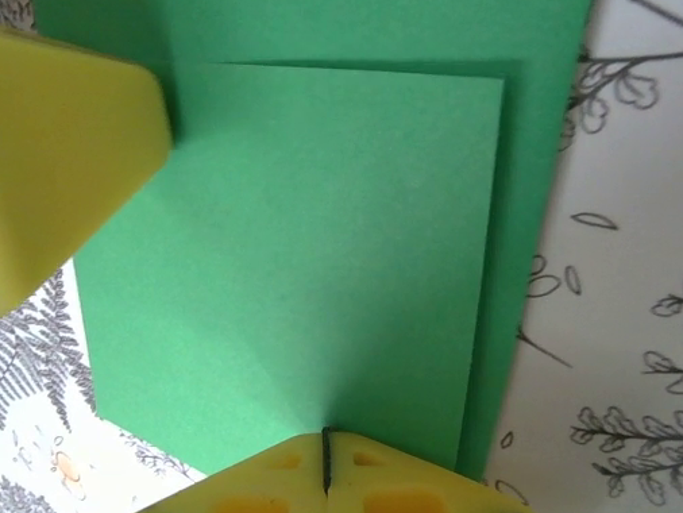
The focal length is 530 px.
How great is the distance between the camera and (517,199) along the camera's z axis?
0.218 feet

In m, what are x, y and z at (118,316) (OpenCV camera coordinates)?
(-0.049, 0.013, 0.113)

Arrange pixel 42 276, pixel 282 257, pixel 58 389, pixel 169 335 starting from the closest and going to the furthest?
1. pixel 42 276
2. pixel 282 257
3. pixel 169 335
4. pixel 58 389

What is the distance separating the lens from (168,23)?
3.22 inches

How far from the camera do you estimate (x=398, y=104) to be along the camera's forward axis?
0.226ft

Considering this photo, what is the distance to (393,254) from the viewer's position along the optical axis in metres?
0.077

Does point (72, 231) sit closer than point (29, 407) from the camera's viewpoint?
Yes

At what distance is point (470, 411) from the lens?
0.265 feet

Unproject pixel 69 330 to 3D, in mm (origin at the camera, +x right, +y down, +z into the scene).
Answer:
(-68, 18, 128)

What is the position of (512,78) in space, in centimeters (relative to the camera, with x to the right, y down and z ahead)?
(2.0, -2.1, 6.2)

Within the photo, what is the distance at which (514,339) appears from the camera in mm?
73

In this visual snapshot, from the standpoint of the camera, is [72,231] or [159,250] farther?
[159,250]

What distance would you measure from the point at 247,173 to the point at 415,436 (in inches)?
1.98

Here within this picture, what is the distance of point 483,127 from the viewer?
0.213ft

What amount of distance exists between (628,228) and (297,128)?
4.5 cm

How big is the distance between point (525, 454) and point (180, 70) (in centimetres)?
8.0

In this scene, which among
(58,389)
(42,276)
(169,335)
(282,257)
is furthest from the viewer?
(58,389)

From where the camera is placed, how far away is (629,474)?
72mm

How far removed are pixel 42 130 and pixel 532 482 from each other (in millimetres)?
83

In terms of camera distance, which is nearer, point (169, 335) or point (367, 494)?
point (367, 494)

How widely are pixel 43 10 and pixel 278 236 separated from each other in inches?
2.44

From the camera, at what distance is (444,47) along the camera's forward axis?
0.210 feet

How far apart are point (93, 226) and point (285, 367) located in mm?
41
